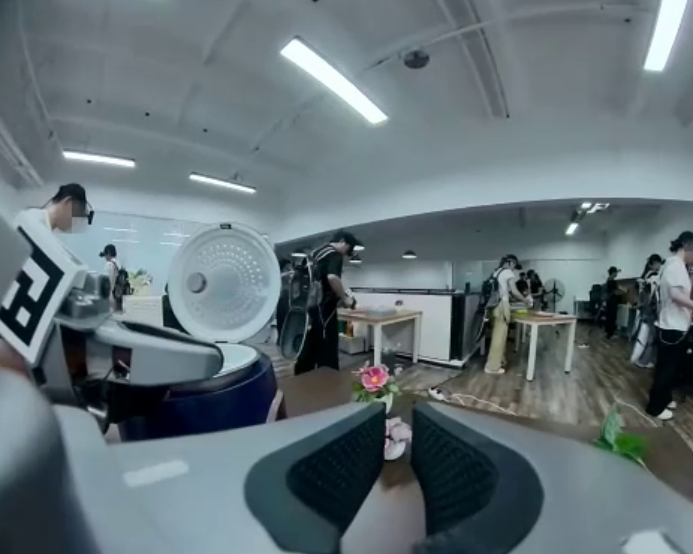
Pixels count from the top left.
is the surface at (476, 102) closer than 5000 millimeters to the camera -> Yes.
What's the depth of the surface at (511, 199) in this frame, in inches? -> Depth: 83.3 inches.
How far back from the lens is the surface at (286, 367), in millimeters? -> Depth: 2833 millimeters.
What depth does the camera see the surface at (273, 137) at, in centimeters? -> Depth: 377.6 centimeters.
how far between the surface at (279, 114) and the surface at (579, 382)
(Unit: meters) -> 5.497 meters
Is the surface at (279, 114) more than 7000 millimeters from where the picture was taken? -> No.
